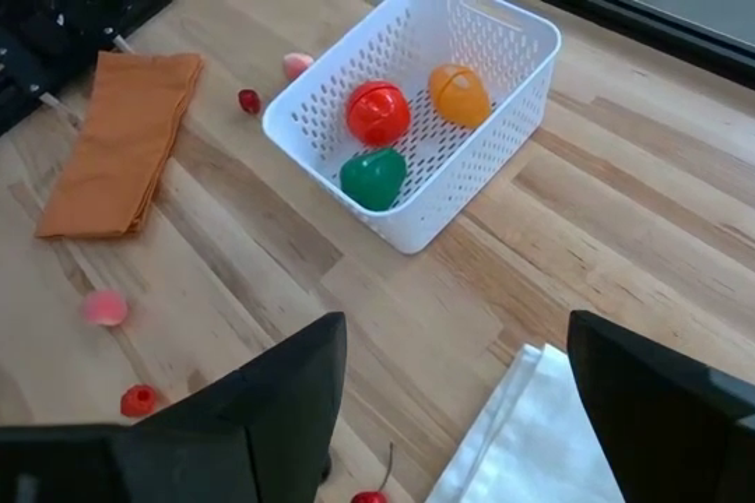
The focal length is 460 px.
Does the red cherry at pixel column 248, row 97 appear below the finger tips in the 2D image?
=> no
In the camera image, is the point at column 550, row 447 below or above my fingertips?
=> below
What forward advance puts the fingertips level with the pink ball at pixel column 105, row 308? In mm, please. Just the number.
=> 239
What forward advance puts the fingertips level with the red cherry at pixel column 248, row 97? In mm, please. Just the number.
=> 382
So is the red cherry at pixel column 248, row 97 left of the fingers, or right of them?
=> left
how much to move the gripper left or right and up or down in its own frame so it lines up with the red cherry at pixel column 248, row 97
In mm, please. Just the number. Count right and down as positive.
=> [-183, -43]
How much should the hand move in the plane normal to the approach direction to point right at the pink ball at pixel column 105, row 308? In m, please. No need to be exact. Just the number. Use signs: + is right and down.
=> [-0.27, 0.12]
